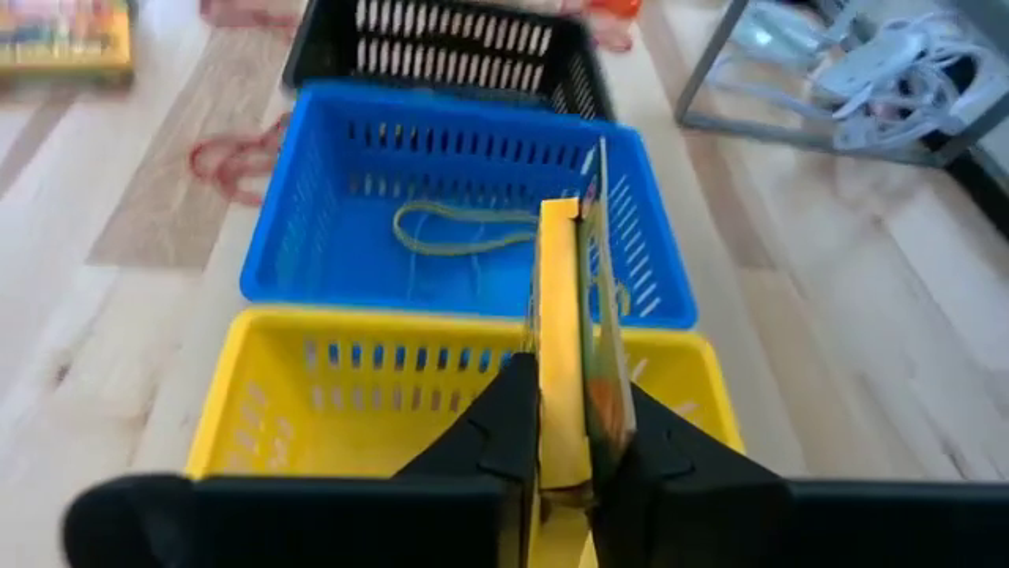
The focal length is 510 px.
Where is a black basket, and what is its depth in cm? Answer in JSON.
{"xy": [481, 52], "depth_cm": 31.3}
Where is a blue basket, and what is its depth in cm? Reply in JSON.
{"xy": [387, 149], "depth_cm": 23.7}
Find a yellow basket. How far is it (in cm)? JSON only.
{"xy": [344, 385], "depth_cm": 17.2}
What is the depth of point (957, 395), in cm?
26.1
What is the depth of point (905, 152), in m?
0.389
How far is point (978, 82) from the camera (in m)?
0.370
